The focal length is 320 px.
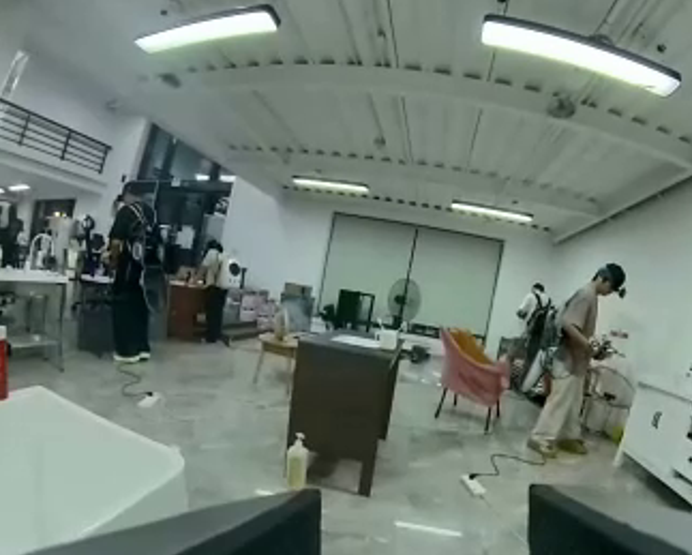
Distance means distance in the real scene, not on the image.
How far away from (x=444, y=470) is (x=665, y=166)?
11.728 ft

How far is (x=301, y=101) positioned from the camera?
346.4 cm

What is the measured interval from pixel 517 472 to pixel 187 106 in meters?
5.175

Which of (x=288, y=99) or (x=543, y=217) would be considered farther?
(x=543, y=217)

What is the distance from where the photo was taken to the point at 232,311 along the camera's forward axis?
601.1cm

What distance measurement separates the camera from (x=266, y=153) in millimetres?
4997

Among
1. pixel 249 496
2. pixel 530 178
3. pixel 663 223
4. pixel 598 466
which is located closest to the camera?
pixel 249 496

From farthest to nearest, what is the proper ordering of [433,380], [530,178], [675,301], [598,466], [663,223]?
[433,380] → [530,178] → [663,223] → [675,301] → [598,466]

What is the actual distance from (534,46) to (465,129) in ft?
5.982

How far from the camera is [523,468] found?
1.774 m

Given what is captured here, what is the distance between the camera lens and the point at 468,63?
2.222 m

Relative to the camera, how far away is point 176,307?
4.556 meters

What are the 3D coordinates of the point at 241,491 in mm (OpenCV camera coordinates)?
(-564, 1005, 1388)

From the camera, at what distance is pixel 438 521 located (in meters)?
1.224

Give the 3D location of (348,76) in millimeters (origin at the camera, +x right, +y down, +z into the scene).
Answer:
(-50, -1701, 2633)

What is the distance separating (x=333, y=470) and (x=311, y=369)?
0.667 meters

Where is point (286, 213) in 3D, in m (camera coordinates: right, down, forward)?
(-1.000, -1.064, 5.547)

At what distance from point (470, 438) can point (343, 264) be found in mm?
3440

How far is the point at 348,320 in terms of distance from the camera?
16.756 ft

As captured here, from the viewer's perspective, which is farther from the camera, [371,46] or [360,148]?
[360,148]

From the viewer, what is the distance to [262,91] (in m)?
3.350

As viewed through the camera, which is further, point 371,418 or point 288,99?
point 288,99

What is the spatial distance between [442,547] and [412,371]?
3.730m
